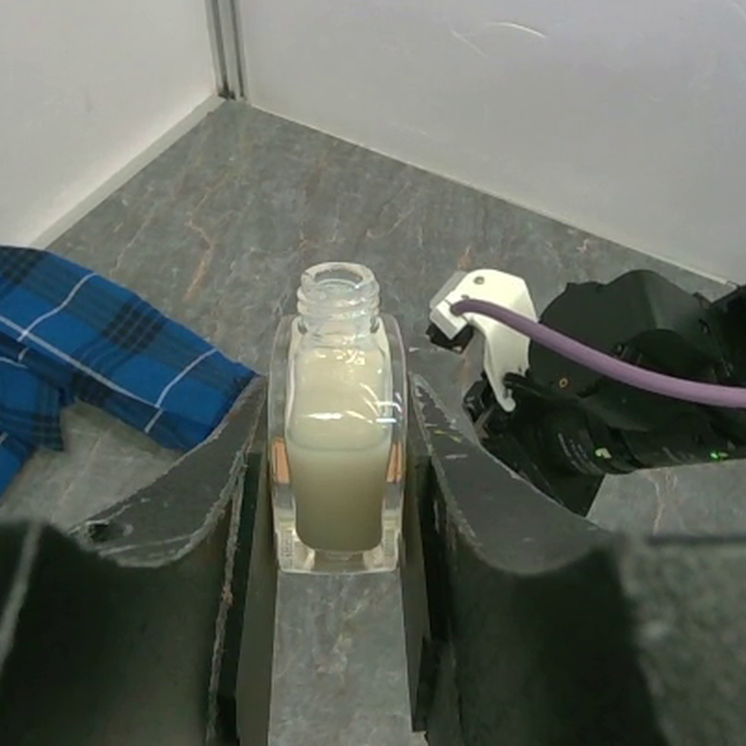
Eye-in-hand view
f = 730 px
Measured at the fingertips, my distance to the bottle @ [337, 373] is 4.0 centimeters.
